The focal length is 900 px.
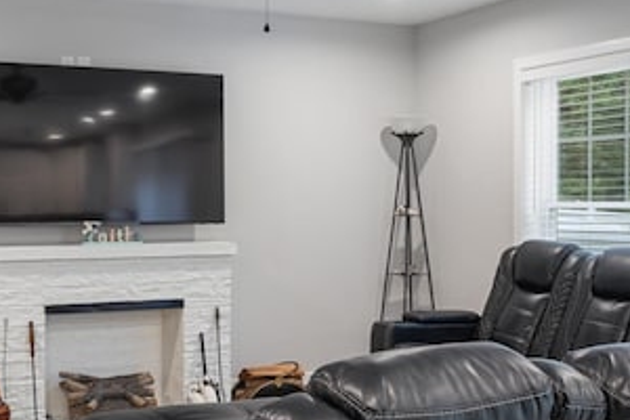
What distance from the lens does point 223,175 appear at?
6.11m

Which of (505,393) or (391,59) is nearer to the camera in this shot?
(505,393)

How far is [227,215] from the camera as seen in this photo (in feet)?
20.3

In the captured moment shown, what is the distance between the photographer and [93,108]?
18.4 feet

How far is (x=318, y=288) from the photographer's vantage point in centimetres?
652

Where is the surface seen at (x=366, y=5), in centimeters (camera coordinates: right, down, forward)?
(33, -136, 614)

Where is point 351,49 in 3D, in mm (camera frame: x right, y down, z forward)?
(256, -1163, 6652)

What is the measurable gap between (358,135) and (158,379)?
229 centimetres

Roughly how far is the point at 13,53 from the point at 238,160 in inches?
65.4

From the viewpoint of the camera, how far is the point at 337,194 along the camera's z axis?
6587 millimetres

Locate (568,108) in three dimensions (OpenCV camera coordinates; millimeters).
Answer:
(1584, -637, 5902)

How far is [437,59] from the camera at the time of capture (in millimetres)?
6743

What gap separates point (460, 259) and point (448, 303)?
14.1 inches

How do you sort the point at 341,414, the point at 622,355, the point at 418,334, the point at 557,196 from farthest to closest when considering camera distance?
the point at 557,196, the point at 418,334, the point at 622,355, the point at 341,414

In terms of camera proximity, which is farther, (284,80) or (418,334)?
(284,80)

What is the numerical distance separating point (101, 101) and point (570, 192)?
3.03m

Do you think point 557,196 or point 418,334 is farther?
point 557,196

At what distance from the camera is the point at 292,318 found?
642cm

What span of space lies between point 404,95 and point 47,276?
9.94ft

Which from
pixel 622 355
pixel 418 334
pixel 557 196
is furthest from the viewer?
pixel 557 196

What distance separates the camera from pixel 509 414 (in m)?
1.43

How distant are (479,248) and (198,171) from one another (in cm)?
204

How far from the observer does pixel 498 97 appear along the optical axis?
6225mm
